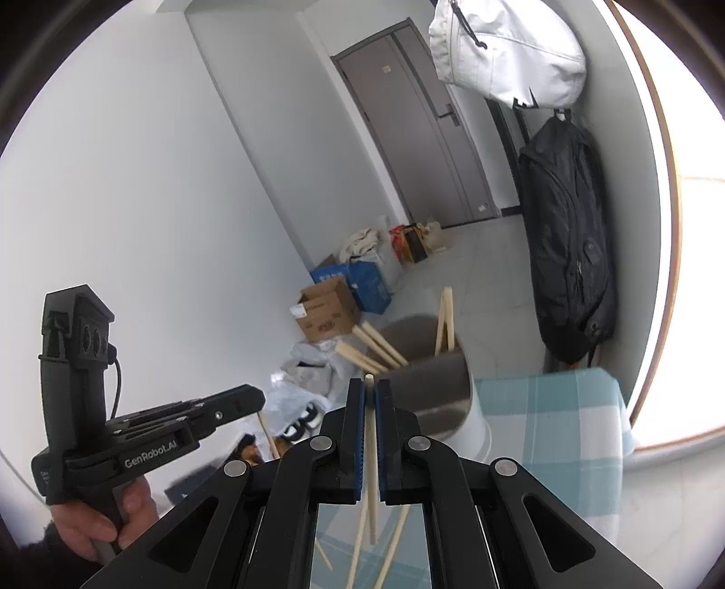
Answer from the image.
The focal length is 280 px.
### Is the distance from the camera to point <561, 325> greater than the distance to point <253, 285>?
no

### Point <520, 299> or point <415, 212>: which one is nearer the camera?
point <520, 299>

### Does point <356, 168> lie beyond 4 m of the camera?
no

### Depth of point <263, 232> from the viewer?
1.25 m

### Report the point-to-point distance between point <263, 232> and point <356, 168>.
1.20 m

